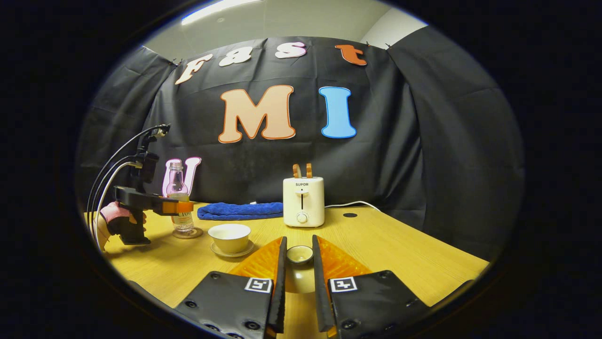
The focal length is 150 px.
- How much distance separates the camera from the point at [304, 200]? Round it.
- 0.45 meters
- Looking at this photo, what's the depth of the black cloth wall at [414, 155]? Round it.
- 0.58 meters
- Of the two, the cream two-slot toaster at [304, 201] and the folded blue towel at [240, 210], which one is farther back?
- the folded blue towel
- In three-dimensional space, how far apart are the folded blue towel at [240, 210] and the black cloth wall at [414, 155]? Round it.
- 0.83 meters
